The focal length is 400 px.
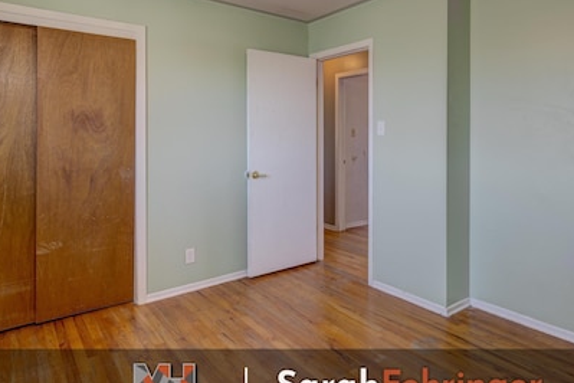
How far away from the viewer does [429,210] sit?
279 centimetres

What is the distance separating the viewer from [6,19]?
252cm

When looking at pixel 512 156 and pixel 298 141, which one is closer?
pixel 512 156

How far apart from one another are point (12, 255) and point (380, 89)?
2753 mm

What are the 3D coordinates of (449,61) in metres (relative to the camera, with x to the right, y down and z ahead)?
(1.11, -0.89, 2.55)

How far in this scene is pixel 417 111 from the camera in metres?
2.79

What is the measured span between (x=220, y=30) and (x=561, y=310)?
10.5ft

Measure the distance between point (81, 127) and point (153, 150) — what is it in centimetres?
49

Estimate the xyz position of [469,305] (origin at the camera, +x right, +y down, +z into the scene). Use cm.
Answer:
(135, 83, 289)

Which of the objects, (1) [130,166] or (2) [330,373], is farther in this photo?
(1) [130,166]

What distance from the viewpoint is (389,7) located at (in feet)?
9.57

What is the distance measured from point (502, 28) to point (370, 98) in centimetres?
109

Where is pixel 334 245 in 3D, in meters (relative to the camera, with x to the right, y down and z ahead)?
(0.57, 0.61, 4.63)

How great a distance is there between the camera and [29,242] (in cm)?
277

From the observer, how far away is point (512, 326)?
2.57 m

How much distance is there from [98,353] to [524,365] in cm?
237

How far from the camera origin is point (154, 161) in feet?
10.2

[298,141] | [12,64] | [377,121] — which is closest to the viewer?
[12,64]

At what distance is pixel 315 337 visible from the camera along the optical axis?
99.6 inches

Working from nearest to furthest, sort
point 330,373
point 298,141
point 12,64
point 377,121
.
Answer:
point 330,373, point 12,64, point 377,121, point 298,141

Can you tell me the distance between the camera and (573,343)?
231 centimetres

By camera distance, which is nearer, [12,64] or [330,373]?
[330,373]

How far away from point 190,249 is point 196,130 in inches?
37.7
